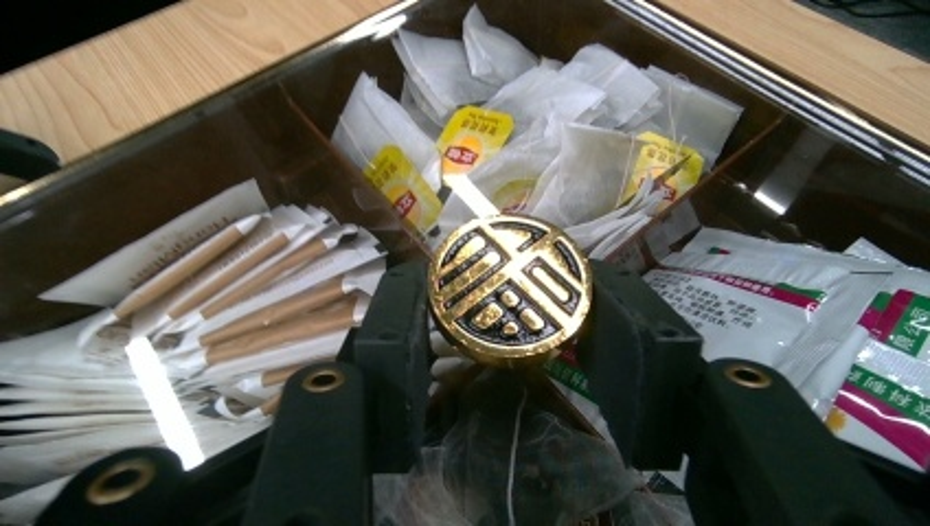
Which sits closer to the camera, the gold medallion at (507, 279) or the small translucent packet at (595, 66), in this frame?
The gold medallion.
